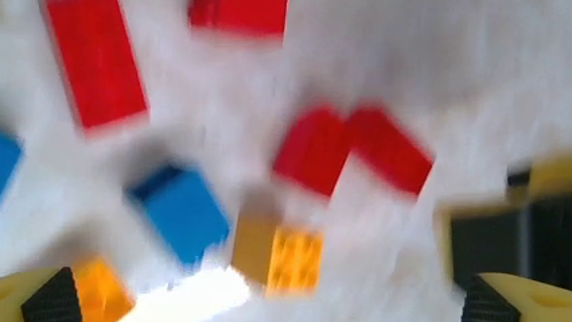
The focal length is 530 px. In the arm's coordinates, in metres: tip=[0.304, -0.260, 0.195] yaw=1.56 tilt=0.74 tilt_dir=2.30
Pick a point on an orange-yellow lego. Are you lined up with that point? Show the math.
Orange-yellow lego: at (277, 255)
Spot straight below the gripper: (53, 182)
Gap right in the image ~ 0.098 m
Gap up in the image ~ -0.038 m
Image right, in the arm's axes = (cos(yaw), sin(yaw)) = (cos(1.56), sin(1.56)) = (0.011, 1.000)
Image up, in the arm's axes = (-sin(yaw), cos(yaw)) = (-1.000, 0.011)
Move = gap right * image right + gap up * image up = 0.098 * (0.011, 1.000) + (-0.038) * (-1.000, 0.011) = (0.039, 0.098) m
New position = tip + move = (0.304, -0.260) + (0.039, 0.098) = (0.343, -0.162) m
Distance to move = sqrt(0.039**2 + 0.098**2) = 0.105 m
Lined up (within 0.02 m)? 0.105 >= 0.02, so no
